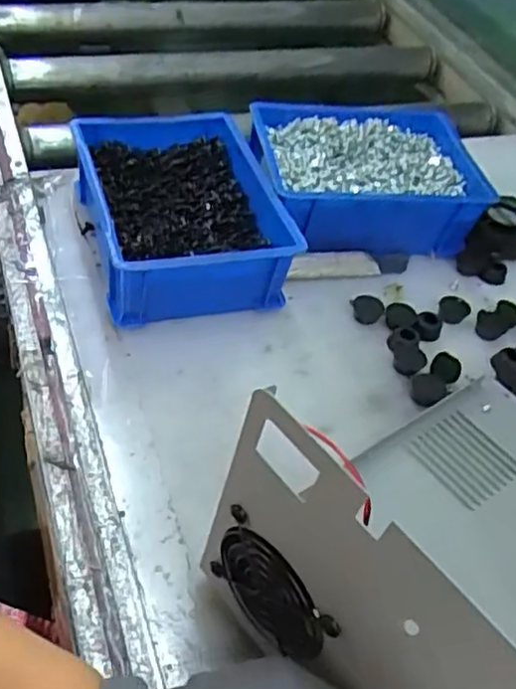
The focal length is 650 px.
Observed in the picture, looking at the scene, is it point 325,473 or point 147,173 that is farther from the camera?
point 147,173

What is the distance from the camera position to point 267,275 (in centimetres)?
49.8

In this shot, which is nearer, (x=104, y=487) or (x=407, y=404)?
(x=104, y=487)

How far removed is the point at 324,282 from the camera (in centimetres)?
57.2

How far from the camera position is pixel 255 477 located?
0.28 metres

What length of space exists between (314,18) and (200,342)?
71.6 cm

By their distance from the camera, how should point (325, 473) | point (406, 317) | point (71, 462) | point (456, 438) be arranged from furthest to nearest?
point (406, 317), point (456, 438), point (71, 462), point (325, 473)

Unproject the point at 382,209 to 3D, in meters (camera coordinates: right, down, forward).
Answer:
(0.100, -0.111, 0.566)

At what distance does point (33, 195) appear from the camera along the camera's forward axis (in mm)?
572

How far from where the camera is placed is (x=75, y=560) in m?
0.36

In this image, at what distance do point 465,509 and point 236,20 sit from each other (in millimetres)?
803

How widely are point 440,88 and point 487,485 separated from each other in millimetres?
727

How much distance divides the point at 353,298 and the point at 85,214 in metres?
0.24

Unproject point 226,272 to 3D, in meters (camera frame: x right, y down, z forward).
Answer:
(-0.025, -0.052, 0.485)

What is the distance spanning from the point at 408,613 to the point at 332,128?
501mm

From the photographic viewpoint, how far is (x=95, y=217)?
55.4 cm

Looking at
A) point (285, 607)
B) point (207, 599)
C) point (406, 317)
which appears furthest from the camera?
point (406, 317)

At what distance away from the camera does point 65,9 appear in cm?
87.4

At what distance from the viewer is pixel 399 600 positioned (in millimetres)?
228

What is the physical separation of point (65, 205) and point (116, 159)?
2.49 inches

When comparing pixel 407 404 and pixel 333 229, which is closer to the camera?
pixel 407 404

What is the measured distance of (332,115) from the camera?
642mm

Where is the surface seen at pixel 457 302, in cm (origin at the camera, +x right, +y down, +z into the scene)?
(16.2, -3.3, 56.5)
